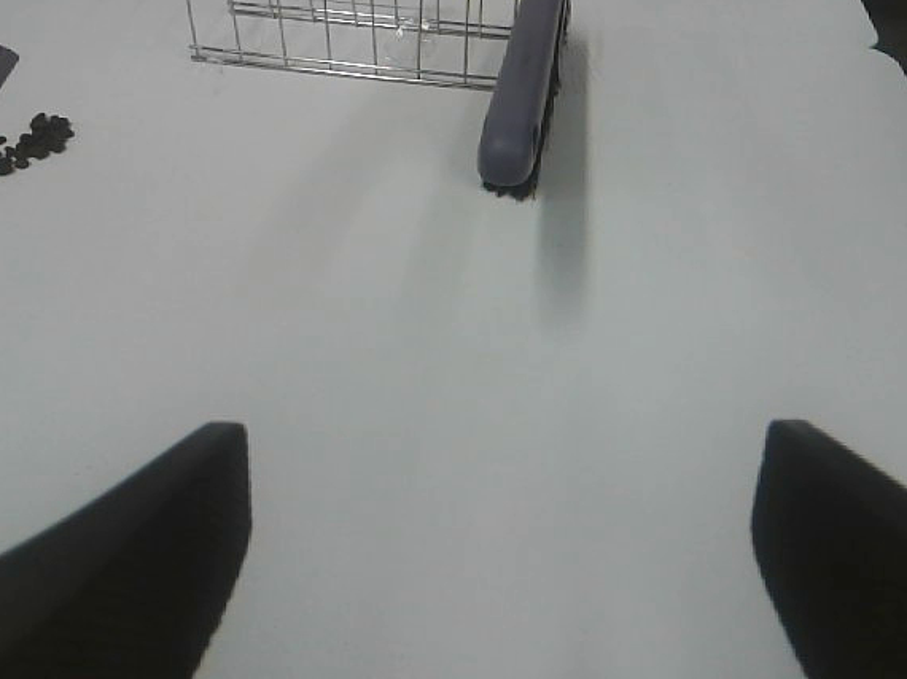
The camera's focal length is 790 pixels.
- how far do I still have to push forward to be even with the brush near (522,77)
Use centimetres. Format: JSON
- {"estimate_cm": 39.9}
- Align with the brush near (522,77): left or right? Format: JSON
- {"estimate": "right"}
